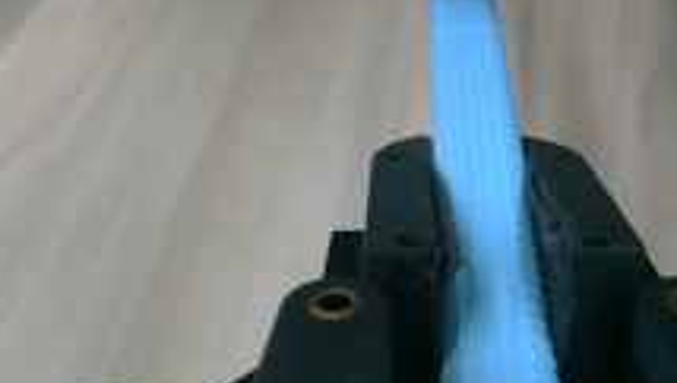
Looking through the camera, the spot at pixel (254,26) is about 0.230m away.
The image puts the slim light-blue plastic toothbrush located at (476,83) at a depth of 0.098m.
The depth of the spot at pixel (615,248) is 0.070m.
